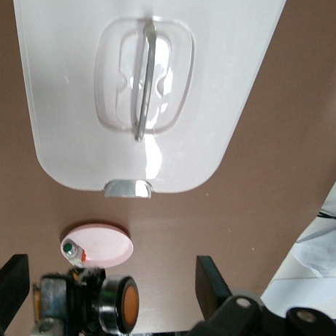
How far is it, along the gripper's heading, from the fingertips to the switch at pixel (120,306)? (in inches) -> Approx. 1.3 in.
